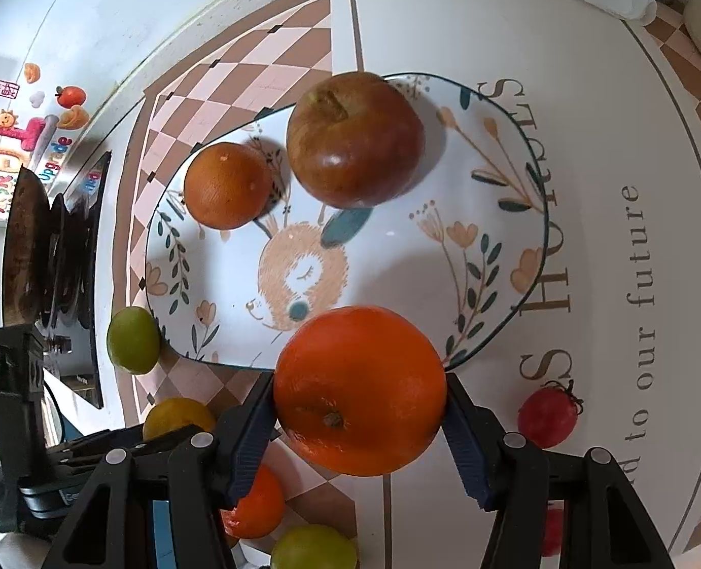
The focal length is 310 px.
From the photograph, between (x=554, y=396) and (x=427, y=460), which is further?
(x=427, y=460)

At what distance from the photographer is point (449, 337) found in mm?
135

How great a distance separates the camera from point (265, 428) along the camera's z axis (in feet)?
0.29

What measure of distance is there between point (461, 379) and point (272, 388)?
9.9 cm

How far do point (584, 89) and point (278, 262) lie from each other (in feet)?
0.74

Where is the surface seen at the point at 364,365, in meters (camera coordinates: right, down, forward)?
(0.004, 0.023, 0.086)

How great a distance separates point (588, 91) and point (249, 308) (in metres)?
0.26

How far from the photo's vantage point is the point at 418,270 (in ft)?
0.51

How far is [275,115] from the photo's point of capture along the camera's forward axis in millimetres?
176

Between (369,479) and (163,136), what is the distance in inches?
15.31

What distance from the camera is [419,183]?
157mm

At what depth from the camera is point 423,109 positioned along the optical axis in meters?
0.15

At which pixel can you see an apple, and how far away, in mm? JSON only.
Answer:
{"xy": [354, 138], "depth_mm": 117}

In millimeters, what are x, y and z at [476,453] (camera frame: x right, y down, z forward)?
(32, 43, 66)

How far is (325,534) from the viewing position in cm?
15.2

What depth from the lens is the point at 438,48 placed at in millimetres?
164

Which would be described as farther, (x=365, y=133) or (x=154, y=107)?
(x=154, y=107)

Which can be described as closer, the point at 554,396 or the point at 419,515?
the point at 554,396
